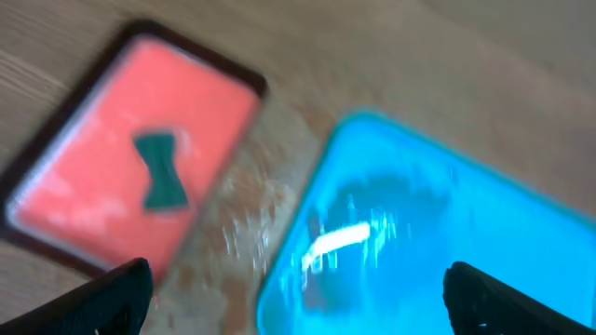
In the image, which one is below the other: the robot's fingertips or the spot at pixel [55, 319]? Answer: the spot at pixel [55, 319]
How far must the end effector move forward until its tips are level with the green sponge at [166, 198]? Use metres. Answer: approximately 0.215m
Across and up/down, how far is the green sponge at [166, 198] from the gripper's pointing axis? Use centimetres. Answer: left: 14.8cm, then down: 10.5cm
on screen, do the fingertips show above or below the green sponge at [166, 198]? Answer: below
